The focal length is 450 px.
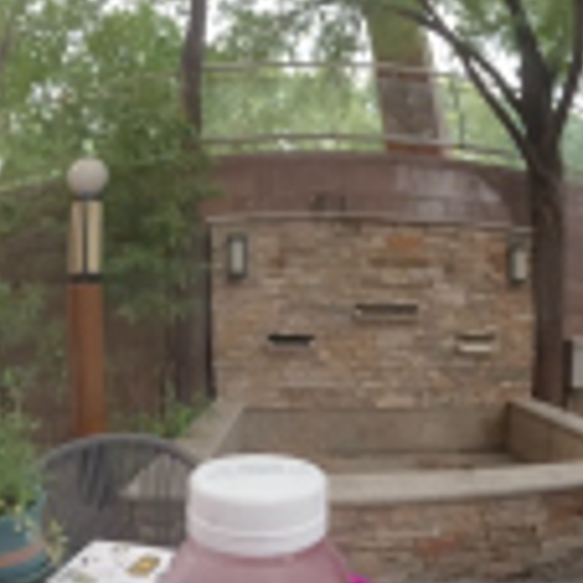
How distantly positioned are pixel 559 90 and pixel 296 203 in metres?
2.525

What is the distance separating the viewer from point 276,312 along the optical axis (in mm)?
3377

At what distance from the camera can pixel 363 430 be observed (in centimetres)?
328.6

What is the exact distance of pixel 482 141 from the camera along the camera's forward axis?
341.9 cm

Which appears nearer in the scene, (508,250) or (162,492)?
(162,492)

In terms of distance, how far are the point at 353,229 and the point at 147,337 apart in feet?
5.608

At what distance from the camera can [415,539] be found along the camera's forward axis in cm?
169.0

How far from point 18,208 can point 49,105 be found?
78.6cm

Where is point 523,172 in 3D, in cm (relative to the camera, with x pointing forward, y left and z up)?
(338.3, -195.7, 112.0)

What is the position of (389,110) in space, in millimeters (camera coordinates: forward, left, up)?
(3452, -809, 1528)

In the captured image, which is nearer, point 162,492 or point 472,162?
point 162,492

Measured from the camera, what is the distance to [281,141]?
11.296 feet

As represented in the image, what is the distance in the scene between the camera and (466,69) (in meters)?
3.191

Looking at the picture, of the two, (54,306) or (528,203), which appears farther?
(528,203)

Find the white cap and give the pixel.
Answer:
(255,497)

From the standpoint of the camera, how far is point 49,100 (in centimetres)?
267.5

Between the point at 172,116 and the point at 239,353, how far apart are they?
182.0 centimetres

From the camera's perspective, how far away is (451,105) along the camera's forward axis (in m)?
3.440
